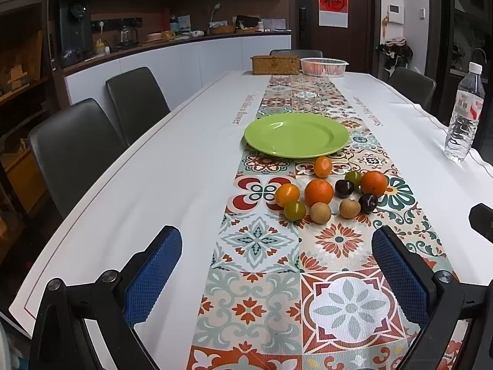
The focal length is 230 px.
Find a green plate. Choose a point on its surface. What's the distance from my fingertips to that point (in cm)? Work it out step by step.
Where the fingertips would meet: at (276, 222), depth ≈ 13.1 cm
Green plate: at (297, 136), depth ≈ 50.0 cm
Forward = object depth - fingertip depth = 50.0 - 13.1 = 36.9 cm
Right of the fingertips ≈ 4.5 cm
Down from the fingertips ≈ -9.0 cm
Distance = sqrt(forward^2 + right^2 + down^2) = sqrt(36.9^2 + 4.5^2 + (-9.0)^2) = 38.2 cm
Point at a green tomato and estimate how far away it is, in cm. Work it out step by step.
Pixel: (295, 211)
Opposite edges: (283, 212), (306, 209)
Size in pixels = sqrt((306 - 283)^2 + (212 - 209)^2) = 23 px
Actual size ≈ 2.8 cm
Distance = focal length * actual size / size in pixels = 230 * 2.8 / 23 = 28.0 cm
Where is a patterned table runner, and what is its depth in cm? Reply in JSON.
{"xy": [299, 311], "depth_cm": 18.7}
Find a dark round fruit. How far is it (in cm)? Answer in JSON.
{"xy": [368, 201], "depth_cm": 29.1}
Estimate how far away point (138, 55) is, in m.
1.085
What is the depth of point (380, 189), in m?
0.308
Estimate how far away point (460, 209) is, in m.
0.284
